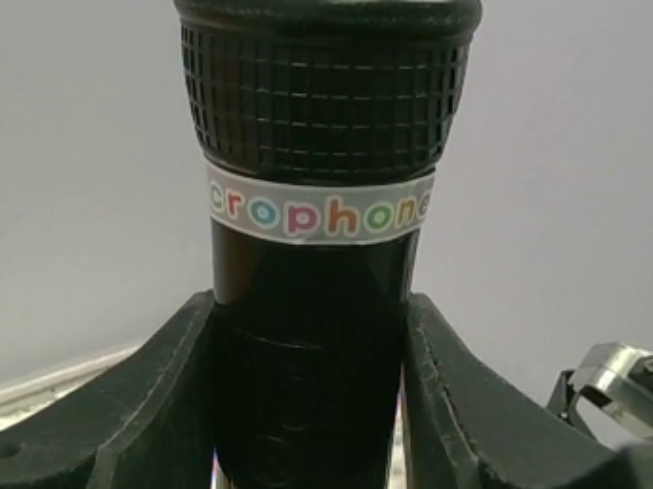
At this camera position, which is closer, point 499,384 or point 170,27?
point 499,384

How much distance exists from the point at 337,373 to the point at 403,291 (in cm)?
1.7

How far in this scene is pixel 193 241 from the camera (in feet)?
2.892

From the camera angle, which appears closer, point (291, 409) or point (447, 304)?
point (291, 409)

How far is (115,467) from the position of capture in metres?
0.075

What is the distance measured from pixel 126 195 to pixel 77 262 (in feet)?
0.274

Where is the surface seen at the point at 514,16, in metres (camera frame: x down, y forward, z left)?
(-0.242, 0.778, -0.199)

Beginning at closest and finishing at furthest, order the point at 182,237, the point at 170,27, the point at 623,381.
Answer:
1. the point at 623,381
2. the point at 170,27
3. the point at 182,237

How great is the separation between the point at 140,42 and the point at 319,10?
65.5 cm

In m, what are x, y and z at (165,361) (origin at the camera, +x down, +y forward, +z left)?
(0.016, 0.107, 0.023)

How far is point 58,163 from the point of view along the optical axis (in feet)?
2.274

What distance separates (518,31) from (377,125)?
0.736 meters

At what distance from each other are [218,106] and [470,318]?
0.801 m

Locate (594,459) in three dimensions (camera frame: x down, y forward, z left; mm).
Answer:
(20, 71, -25)

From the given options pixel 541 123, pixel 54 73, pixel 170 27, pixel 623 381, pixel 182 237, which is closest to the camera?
pixel 623 381

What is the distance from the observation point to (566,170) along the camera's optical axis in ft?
2.539

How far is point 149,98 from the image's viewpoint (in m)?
0.740

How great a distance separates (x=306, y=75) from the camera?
9.7cm

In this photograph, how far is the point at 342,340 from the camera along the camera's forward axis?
0.114 m

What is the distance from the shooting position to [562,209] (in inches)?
30.87

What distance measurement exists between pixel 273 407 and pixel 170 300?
0.800m

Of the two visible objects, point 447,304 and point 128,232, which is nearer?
point 128,232

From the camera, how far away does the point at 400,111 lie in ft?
0.334
